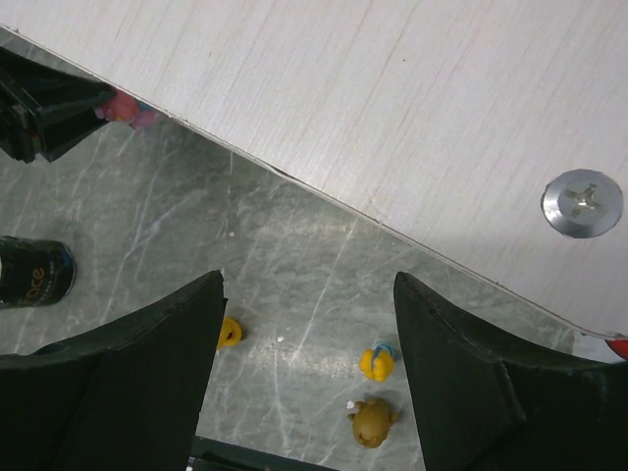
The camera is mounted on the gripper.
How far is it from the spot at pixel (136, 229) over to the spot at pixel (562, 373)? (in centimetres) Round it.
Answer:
About 57 cm.
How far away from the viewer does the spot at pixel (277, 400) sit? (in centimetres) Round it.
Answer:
About 45 cm.
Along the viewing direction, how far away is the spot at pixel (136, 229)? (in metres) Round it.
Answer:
About 0.54 m.
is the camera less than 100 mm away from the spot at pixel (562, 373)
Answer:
Yes.
